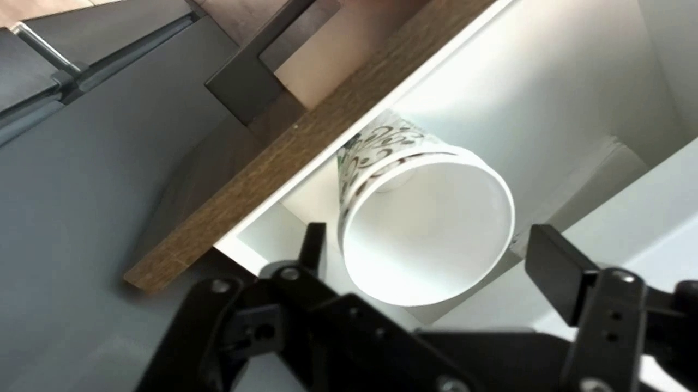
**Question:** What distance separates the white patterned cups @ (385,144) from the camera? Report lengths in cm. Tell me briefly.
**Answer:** The white patterned cups @ (385,144) sits about 20.8 centimeters away.

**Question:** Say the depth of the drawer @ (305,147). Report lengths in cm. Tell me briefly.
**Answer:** 18.5 centimeters from the camera.

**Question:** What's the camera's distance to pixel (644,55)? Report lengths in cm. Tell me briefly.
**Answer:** 30.9 centimeters from the camera.

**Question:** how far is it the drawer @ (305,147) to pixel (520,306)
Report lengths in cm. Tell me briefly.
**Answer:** I get 14.9 centimeters.

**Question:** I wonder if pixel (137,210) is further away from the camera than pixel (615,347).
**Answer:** yes

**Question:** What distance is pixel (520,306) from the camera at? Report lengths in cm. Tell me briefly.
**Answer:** Around 22.5 centimeters.

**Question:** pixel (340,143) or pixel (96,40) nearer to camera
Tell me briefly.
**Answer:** Pixel (340,143) is in front.

